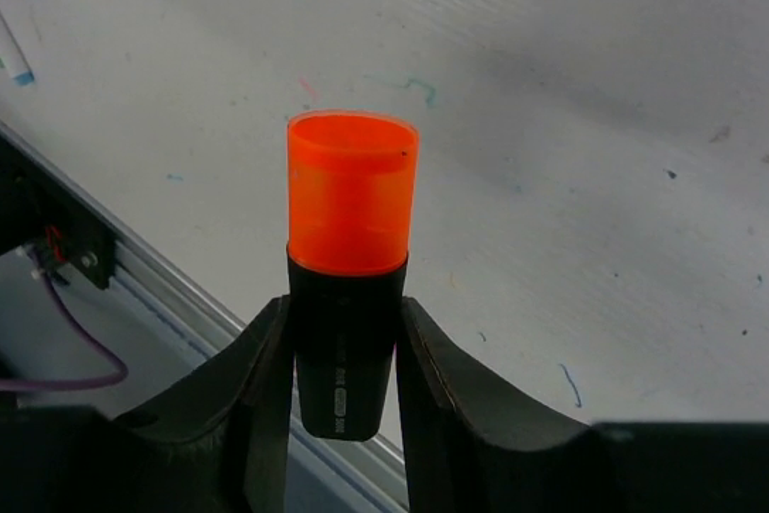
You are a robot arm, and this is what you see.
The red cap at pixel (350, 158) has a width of 1.0 in.
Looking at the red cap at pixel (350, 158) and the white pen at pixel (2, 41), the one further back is the white pen.
